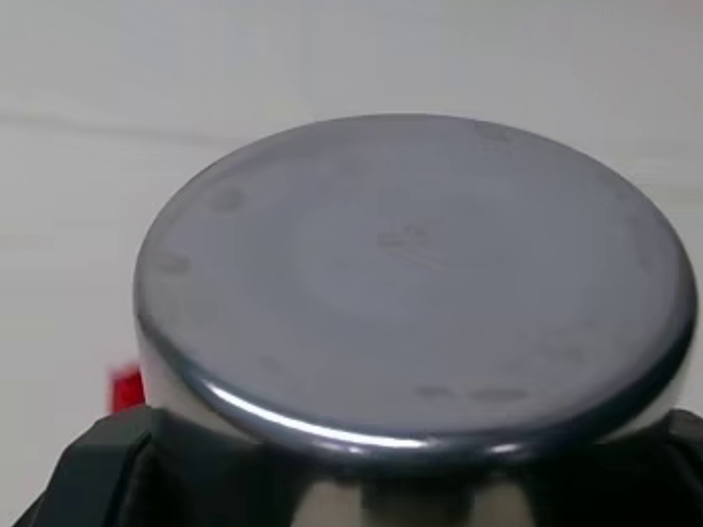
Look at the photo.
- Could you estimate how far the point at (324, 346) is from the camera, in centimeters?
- 6.7 cm
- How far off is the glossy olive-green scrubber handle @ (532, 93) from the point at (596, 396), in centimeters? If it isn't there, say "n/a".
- n/a
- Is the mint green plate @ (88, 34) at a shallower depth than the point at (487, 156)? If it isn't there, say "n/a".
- n/a
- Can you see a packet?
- no
